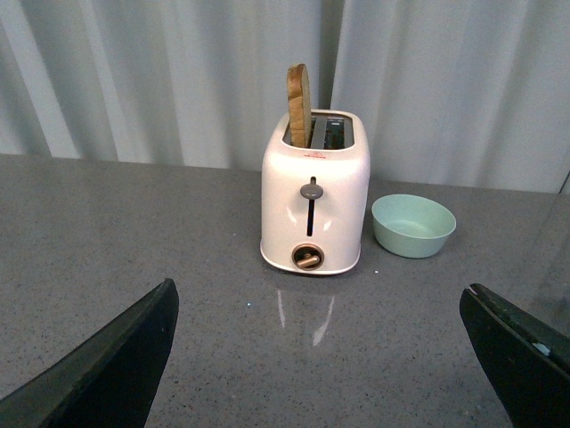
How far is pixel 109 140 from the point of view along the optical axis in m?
0.759

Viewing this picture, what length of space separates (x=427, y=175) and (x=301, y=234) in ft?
1.323

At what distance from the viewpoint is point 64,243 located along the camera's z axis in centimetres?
51.8

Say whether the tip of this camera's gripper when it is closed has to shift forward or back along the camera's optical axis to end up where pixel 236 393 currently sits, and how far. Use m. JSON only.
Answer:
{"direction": "forward", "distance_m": 0.222}

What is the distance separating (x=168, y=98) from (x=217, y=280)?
41.5cm

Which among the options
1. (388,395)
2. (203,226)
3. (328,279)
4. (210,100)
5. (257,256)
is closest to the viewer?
(388,395)

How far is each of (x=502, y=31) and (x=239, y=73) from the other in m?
0.438

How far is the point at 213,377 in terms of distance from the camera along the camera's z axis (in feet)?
1.108

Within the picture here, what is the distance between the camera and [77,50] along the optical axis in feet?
2.138

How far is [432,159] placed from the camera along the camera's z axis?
680 millimetres

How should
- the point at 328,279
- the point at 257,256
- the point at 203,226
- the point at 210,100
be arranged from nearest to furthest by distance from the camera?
the point at 328,279
the point at 257,256
the point at 203,226
the point at 210,100

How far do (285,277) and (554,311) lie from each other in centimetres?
32.5

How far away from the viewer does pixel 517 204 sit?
0.649 m

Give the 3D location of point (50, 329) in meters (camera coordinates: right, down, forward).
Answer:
(-0.255, 0.120, 0.384)

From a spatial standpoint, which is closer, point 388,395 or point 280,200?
point 388,395

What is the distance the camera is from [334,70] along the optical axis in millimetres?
617

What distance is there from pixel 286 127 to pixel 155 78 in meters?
0.357

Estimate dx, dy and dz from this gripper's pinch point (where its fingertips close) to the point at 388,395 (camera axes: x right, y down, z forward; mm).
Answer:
(87, 141, 224)

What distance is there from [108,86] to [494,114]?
2.302 ft

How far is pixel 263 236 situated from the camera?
1.486 feet

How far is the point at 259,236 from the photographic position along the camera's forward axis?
21.21 inches

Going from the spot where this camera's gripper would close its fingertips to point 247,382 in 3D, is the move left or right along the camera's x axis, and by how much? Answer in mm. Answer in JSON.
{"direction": "left", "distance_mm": 44}

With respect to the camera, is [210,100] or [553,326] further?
[210,100]

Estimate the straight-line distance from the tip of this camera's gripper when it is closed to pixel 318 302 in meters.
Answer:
0.334

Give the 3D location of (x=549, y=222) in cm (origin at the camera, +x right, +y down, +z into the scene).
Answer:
(44.6, 0.6, 59.4)

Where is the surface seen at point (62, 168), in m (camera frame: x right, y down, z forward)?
(-0.475, -0.109, 0.754)
